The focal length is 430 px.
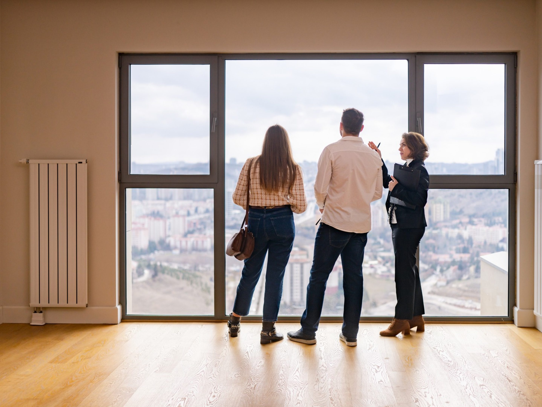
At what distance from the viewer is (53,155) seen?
3.28 meters

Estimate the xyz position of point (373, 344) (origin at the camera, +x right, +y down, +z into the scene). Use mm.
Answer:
(669, 922, 2796)

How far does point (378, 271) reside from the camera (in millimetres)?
3314

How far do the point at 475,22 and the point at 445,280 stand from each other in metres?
1.96

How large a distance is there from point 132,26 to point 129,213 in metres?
1.43

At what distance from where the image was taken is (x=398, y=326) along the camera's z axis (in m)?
2.93

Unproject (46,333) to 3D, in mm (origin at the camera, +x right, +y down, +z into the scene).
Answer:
(-1621, 932, 3083)

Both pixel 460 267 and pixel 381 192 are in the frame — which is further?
pixel 460 267

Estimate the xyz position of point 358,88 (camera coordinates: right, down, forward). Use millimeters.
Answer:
(682, -886, 3312)

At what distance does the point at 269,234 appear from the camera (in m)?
2.80

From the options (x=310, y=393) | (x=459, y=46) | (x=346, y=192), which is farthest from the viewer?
(x=459, y=46)

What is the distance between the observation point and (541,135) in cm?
311

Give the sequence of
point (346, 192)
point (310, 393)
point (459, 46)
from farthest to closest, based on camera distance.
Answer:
point (459, 46)
point (346, 192)
point (310, 393)

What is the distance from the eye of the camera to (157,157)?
3.37 meters

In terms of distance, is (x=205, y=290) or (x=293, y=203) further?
(x=205, y=290)

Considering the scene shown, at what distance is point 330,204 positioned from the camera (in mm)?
2695

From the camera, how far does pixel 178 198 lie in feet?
11.0

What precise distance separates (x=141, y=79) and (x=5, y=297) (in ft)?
6.55

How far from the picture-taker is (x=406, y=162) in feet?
9.66

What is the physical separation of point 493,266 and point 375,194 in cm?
129

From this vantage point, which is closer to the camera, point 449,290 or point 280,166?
point 280,166

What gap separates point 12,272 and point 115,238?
2.81ft

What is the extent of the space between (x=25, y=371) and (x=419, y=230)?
8.33ft
